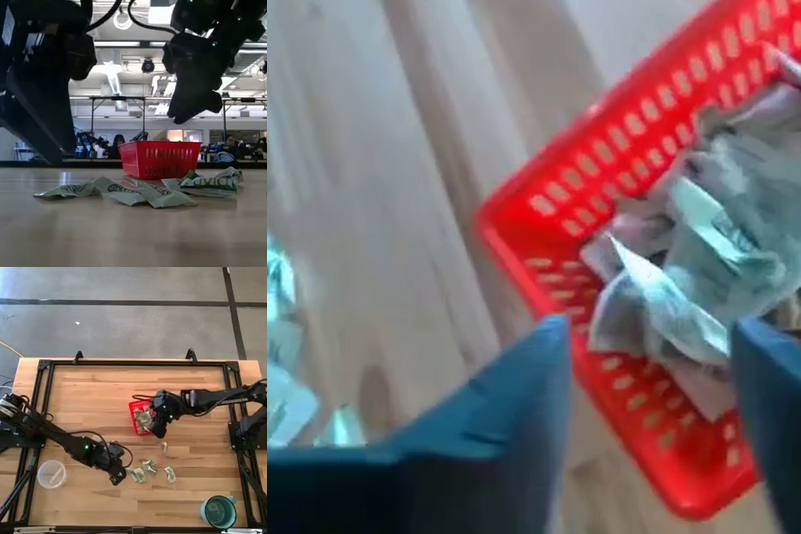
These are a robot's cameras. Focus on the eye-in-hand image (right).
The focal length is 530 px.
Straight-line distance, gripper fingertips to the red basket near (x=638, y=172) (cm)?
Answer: 9.9 cm
